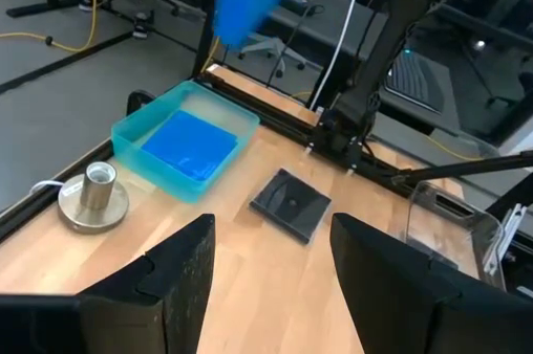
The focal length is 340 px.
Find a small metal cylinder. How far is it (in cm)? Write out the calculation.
Position in the image: (101, 172)
Endpoints: (91, 209), (103, 162)
Apparent span = sqrt((103 - 91)**2 + (209 - 162)**2) = 49 px
Real span ~ 6.9 cm
Depth = focal length * real span / apparent span = 340 * 6.9 / 49 = 47.9 cm
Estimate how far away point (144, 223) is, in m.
0.524
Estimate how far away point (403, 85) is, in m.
1.062
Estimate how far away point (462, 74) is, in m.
3.186
